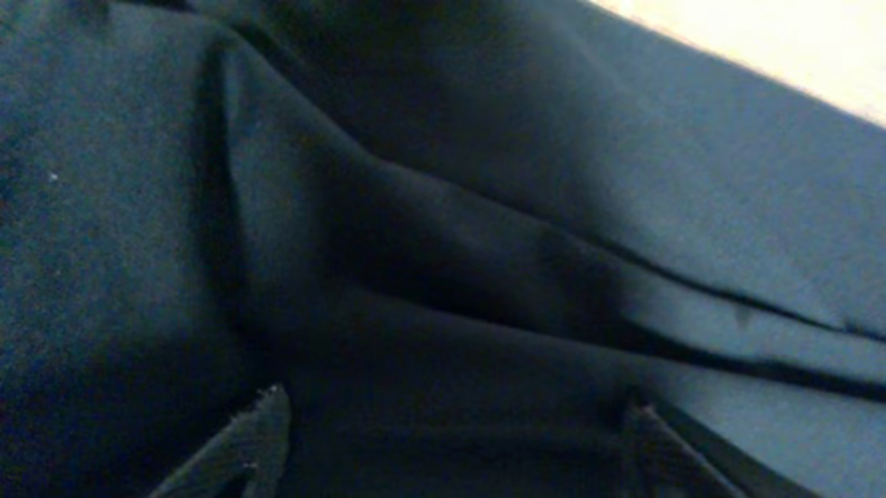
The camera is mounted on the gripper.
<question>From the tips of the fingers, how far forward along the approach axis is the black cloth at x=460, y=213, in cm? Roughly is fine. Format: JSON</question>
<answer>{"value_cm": 4}</answer>
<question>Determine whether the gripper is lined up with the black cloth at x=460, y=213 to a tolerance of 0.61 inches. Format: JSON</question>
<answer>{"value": false}</answer>
